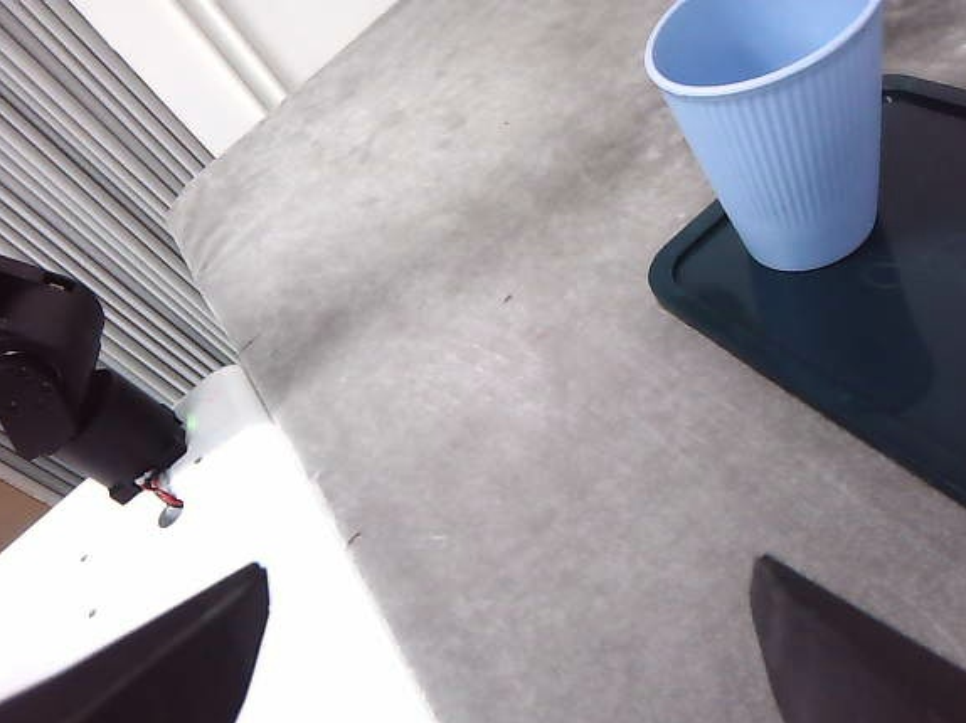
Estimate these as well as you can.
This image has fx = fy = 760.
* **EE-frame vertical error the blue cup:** up 79 mm
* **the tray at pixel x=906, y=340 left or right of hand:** right
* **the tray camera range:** 294 mm
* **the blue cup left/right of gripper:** right
